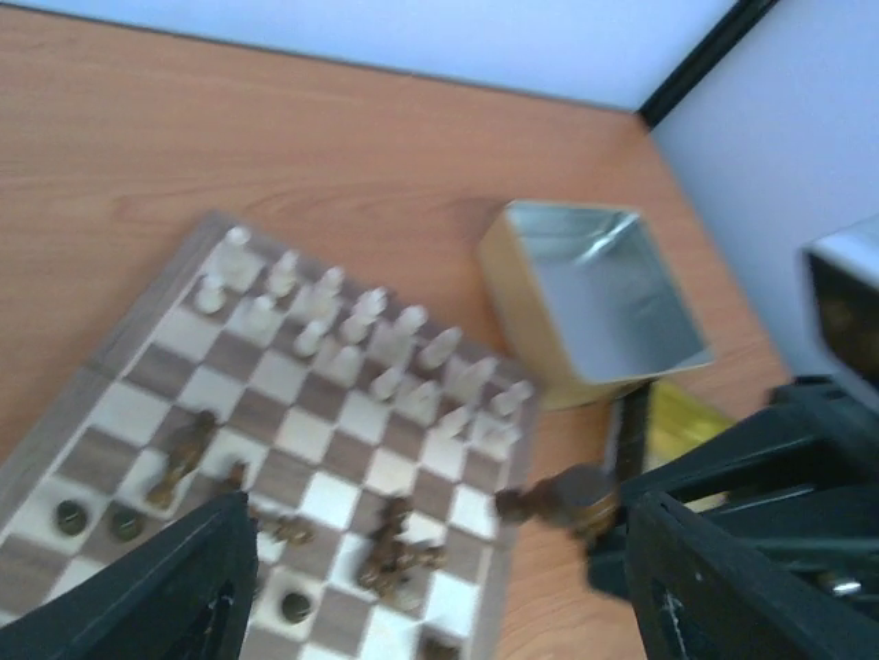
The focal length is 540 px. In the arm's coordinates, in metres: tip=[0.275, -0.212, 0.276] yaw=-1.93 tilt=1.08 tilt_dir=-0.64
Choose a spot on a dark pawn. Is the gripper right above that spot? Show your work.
Dark pawn: at (72, 516)
Where the gripper would land: (227, 629)
Error right in the image ~ -0.086 m
Error up in the image ~ 0.041 m
Image right, in the arm's axes = (cos(yaw), sin(yaw)) = (cos(-1.93), sin(-1.93)) = (-0.352, -0.936)
Image up, in the arm's axes = (-sin(yaw), cos(yaw)) = (0.936, -0.352)
Move = error right * image right + error up * image up = -0.086 * (-0.352, -0.936) + 0.041 * (0.936, -0.352) = (0.069, 0.066) m
Goal = tip + move = (0.275, -0.212) + (0.069, 0.066) = (0.344, -0.146) m
Distance to move = sqrt(0.069**2 + 0.066**2) = 0.095 m
Lined up (within 0.02 m)? 0.095 >= 0.02, so no
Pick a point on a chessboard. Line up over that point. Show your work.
Chessboard: at (327, 450)
Where the gripper would land: (227, 629)
Error right in the image ~ 0.036 m
Error up in the image ~ 0.099 m
Image right, in the arm's axes = (cos(yaw), sin(yaw)) = (cos(-1.93), sin(-1.93)) = (-0.352, -0.936)
Image up, in the arm's axes = (-sin(yaw), cos(yaw)) = (0.936, -0.352)
Move = error right * image right + error up * image up = 0.036 * (-0.352, -0.936) + 0.099 * (0.936, -0.352) = (0.080, -0.069) m
Goal = tip + move = (0.275, -0.212) + (0.080, -0.069) = (0.355, -0.281) m
Distance to move = sqrt(0.080**2 + (-0.069)**2) = 0.106 m
Lined up before the move (within 0.02 m)? 0.106 >= 0.02, so no
